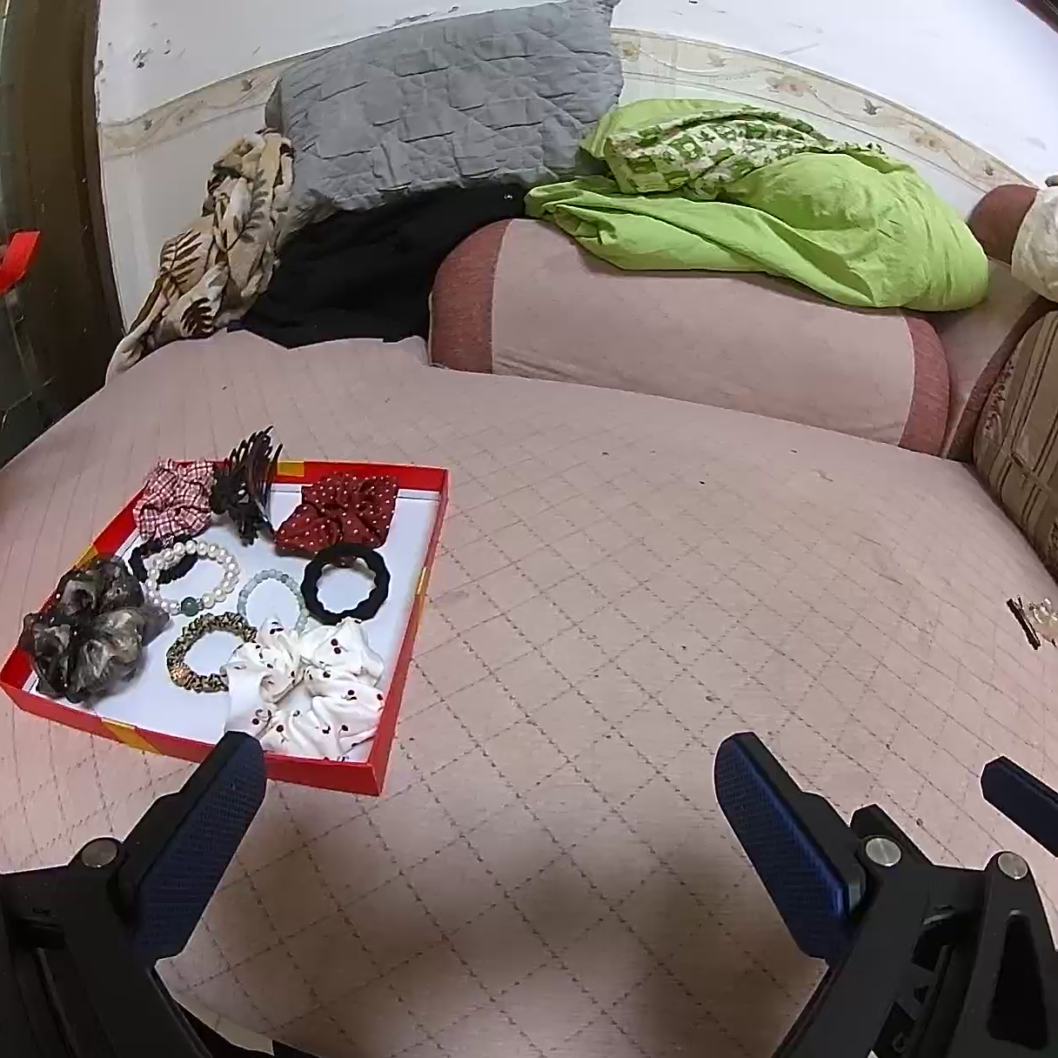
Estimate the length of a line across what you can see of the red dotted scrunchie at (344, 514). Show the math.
Actual size ≈ 7.8 cm
Edge pixels: (285, 519), (395, 505)
Size in pixels = √((395 − 285)² + (519 − 505)²) = 111 px
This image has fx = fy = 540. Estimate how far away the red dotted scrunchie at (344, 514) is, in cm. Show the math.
Distance = focal length × actual size ÷ size in pixels = 540 × 7.8 ÷ 111 = 37.9 cm
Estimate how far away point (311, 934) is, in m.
0.19
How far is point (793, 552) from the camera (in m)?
0.40
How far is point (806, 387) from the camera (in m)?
0.61
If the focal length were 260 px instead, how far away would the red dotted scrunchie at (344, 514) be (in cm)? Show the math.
Distance = focal length × actual size ÷ size in pixels = 260 × 7.8 ÷ 111 = 18.3 cm
